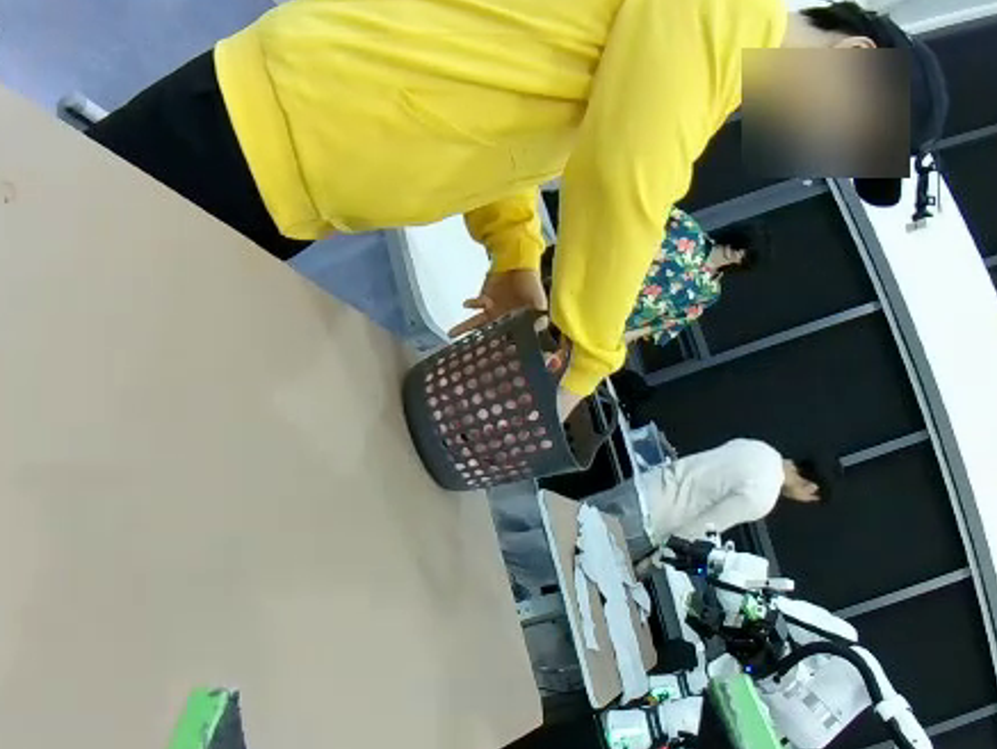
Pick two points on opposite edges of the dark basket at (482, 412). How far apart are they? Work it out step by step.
Actual size ≈ 20.6 cm
Opposite edges: (464, 339), (536, 477)
Size in the image = √((536 - 464)² + (477 - 339)²) = 156 px
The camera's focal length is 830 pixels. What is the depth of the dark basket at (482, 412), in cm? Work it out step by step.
Depth = focal length × actual size / size in the image = 830 × 20.6 / 156 = 109.6 cm
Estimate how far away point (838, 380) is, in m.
4.438
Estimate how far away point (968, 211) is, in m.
3.963
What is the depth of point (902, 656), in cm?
415.9
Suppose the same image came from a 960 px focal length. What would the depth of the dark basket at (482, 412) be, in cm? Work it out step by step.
Depth = focal length × actual size / size in the image = 960 × 20.6 / 156 = 126.8 cm
